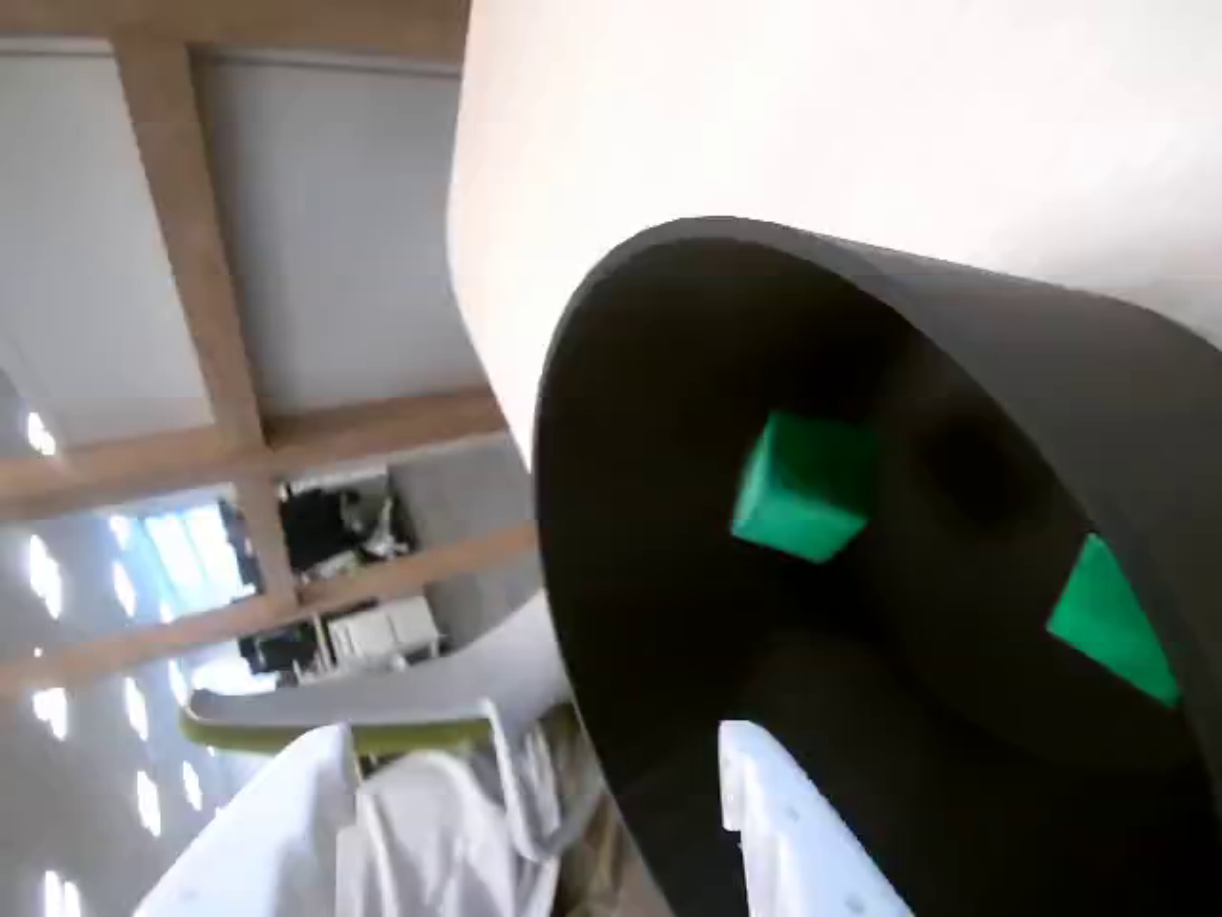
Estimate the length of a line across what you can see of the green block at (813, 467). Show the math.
Actual size ≈ 3.7 cm
Edges: (790, 553), (827, 420)
Apparent size = sqrt((827 - 790)^2 + (553 - 420)^2) = 138 px
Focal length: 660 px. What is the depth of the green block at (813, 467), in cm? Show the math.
Distance = focal length * actual size / apparent size = 660 * 3.7 / 138 = 17.7 cm
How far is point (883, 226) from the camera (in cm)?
16.5
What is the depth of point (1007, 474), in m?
0.151
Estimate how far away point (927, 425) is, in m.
0.164
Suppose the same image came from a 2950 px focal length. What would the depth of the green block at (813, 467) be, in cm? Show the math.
Distance = focal length * actual size / apparent size = 2950 * 3.7 / 138 = 79.1 cm
